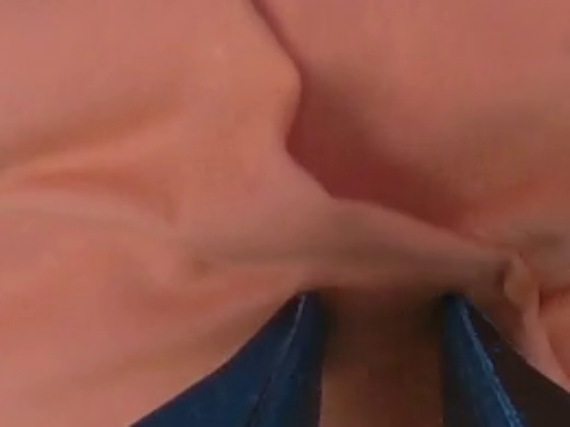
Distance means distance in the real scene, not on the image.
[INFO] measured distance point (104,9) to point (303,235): 4.7 cm
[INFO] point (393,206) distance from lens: 14.1 cm
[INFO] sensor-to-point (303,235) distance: 13.8 cm
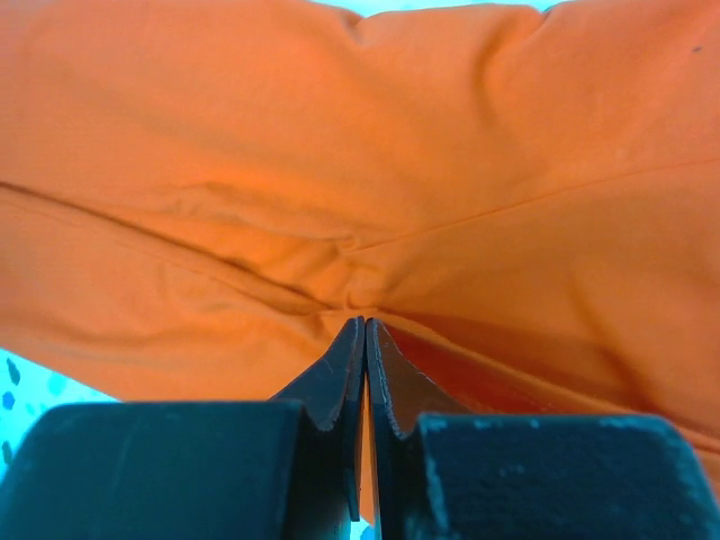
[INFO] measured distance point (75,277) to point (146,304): 6.1 cm
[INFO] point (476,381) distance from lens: 17.2 cm
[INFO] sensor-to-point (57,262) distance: 27.1 cm
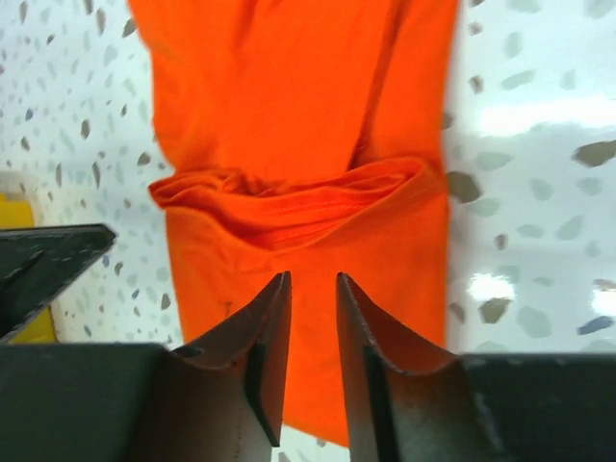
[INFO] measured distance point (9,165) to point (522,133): 56.2 cm
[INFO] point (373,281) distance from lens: 22.7 cm
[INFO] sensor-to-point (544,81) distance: 17.8 cm
